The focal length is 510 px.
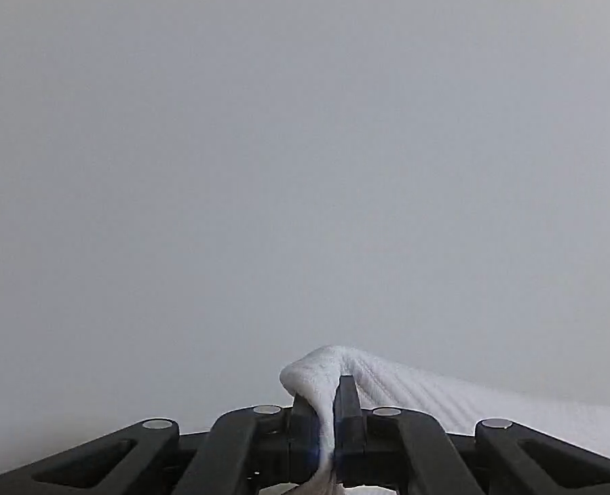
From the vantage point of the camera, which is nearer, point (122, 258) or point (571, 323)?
point (122, 258)

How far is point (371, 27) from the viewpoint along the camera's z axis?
0.38m

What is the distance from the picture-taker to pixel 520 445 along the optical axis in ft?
0.28

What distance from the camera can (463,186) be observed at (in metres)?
0.43

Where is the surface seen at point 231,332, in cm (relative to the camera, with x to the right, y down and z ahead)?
(-6.2, 7.1, 42.0)

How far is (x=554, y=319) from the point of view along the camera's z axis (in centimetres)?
50.1

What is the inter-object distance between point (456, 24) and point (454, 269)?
22.2 centimetres

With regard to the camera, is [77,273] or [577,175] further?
[577,175]

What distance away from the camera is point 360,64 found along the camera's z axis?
0.39 metres

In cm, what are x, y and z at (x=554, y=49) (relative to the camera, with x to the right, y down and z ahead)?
(23.6, -19.3, 41.8)

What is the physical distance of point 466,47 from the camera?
1.311 feet

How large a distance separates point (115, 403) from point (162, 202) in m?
0.18

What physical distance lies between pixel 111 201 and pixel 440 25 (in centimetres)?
30.4

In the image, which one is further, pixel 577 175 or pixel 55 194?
pixel 577 175

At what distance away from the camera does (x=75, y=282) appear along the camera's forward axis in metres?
0.38

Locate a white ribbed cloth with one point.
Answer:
[528, 416]

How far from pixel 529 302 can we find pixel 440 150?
19.3 centimetres

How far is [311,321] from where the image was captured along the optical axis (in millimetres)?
434
